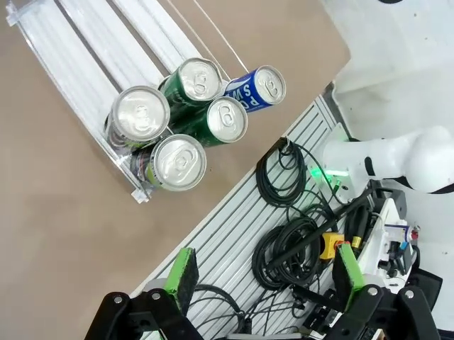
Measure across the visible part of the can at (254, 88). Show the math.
Real size ≈ 4.9 cm
Edge pixels: (247, 73), (264, 108)
Size in pixels = √((264 - 247)² + (108 - 73)²) = 39 px
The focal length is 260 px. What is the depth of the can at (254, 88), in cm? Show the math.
Distance from the camera = focal length · real size / size in pixels = 260 · 4.9 / 39 = 32.7 cm
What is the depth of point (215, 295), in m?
0.577
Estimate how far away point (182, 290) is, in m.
0.111
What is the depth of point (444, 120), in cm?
124.4
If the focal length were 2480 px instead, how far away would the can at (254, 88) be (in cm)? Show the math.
Distance from the camera = focal length · real size / size in pixels = 2480 · 4.9 / 39 = 311.6 cm
